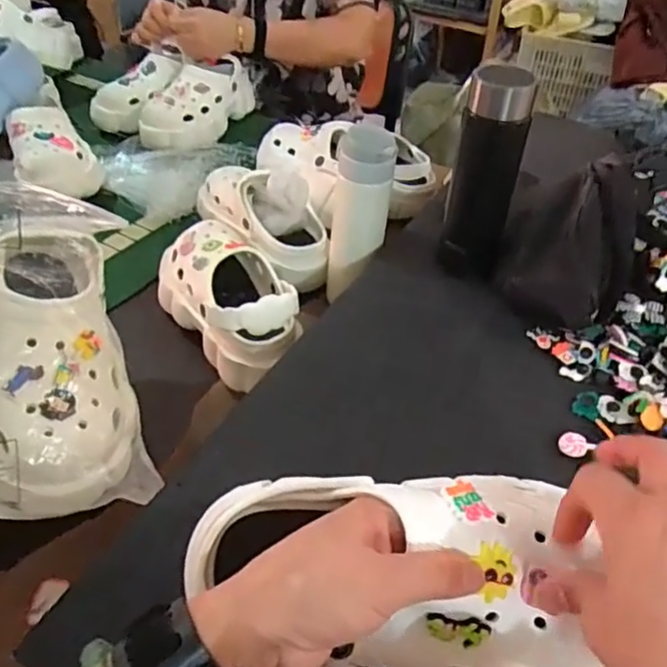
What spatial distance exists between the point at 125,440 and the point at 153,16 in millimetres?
887

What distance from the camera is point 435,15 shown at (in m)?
2.614

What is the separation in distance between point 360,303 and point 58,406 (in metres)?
0.299

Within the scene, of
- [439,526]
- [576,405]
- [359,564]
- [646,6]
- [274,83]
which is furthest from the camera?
[646,6]

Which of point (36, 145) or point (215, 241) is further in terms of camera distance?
point (36, 145)

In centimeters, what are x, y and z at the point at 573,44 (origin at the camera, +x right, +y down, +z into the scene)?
(91.6, -110.4, 232.8)

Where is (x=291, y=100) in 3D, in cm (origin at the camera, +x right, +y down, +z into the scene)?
(-8.8, -49.4, 129.2)

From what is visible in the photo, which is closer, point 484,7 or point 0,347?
point 0,347

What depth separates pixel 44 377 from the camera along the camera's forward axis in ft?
1.569

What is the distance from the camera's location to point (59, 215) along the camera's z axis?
1.889 ft

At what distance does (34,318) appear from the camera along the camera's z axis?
0.492m

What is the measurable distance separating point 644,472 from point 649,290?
1.249 ft

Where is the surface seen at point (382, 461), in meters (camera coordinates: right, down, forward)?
(0.040, 0.106, 0.507)

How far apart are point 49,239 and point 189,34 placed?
0.656 m

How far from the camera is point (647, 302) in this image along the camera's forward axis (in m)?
0.613

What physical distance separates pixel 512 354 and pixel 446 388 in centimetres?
8.0

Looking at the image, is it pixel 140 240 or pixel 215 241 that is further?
pixel 140 240

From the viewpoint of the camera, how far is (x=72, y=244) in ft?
1.831

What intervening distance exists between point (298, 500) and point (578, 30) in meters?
2.496

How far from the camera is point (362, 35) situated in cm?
118.0

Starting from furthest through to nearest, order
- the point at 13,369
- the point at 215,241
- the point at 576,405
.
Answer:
1. the point at 215,241
2. the point at 576,405
3. the point at 13,369

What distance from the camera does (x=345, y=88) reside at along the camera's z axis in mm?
1367

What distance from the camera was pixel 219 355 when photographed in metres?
0.659
